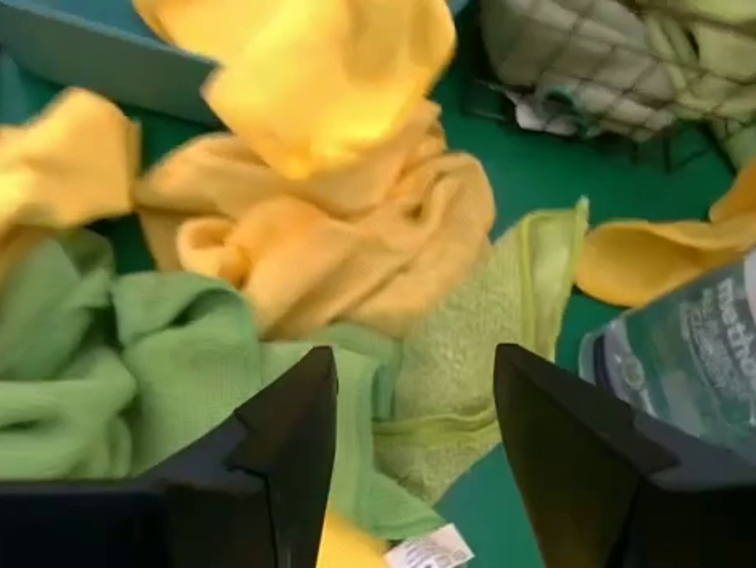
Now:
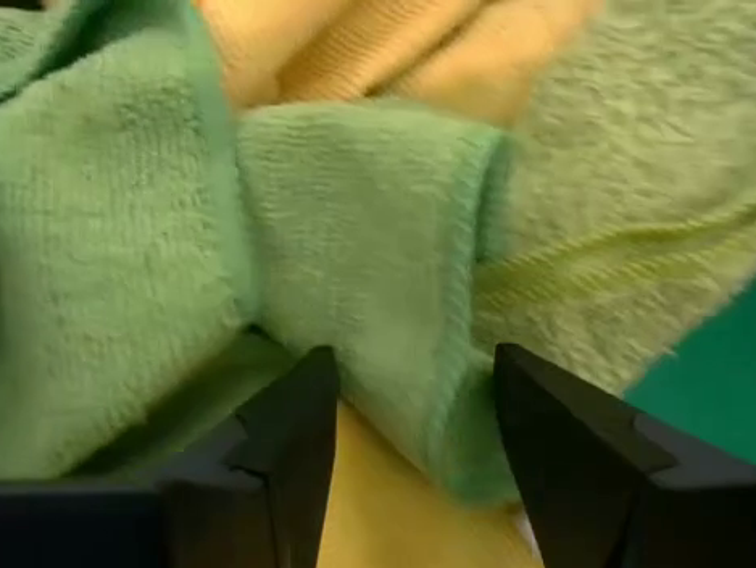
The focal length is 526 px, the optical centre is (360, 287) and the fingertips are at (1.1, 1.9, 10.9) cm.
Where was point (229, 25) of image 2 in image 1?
[261, 295]
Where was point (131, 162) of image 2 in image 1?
[213, 374]
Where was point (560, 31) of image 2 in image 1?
[429, 296]
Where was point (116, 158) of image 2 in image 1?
[206, 372]
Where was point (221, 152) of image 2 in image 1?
[254, 371]
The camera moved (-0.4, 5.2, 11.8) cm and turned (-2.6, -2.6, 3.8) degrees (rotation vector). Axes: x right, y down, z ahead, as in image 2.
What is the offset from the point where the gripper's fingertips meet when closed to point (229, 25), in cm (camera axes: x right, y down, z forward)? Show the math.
Same point in image 1: (261, 295)
Lens distortion: small
Without the rotation = (261, 295) rotated by (2.6, 2.6, -3.8) degrees = (285, 277)
Disparity in y = 277 - 25 = 252 px
Pixels from centre = 277 - 287 = -10 px
Depth = (focal length * move down - pixels from centre * move ahead) / disparity = (526 * 5.2 - (-10) * 11.8) / 252 = (2735.2 - (-118)) / 252 = 2853.2 / 252 = 11.3 cm
Right of the camera = (x - centre x) * depth / focal length = (229 - 360) * 11.3 / 526 = -2.8 cm
Down from the camera = (y - centre y) * depth / focal length = (25 - 287) * 11.3 / 526 = -5.6 cm
From the fingertips = (right, down, depth) - fingertips = (-2.8, -5.6, 11.3) - (1.1, 1.9, 10.9) = (-3.9, -7.5, 0.4) cm
Between the fingers? no
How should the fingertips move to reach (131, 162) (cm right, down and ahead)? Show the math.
Same point in image 1: (213, 374)
Lens distortion: small
Without the rotation = (213, 374) rotated by (2.6, 2.6, -3.8) degrees = (244, 357)
Disparity in y = 357 - 162 = 195 px
Pixels from centre = 357 - 287 = 70 px
Depth = (focal length * move down - pixels from centre * move ahead) / disparity = (526 * 5.2 - 70 * 11.8) / 195 = (2735.2 - 826) / 195 = 1909.2 / 195 = 9.8 cm
Right of the camera = (x - centre x) * depth / focal length = (131 - 360) * 9.8 / 526 = -4.3 cm
Down from the camera = (y - centre y) * depth / focal length = (162 - 287) * 9.8 / 526 = -2.3 cm
From the fingertips = (right, down, depth) - fingertips = (-4.3, -2.3, 9.8) - (1.1, 1.9, 10.9) = (-5.4, -4.2, -1.1) cm
Between the fingers? no
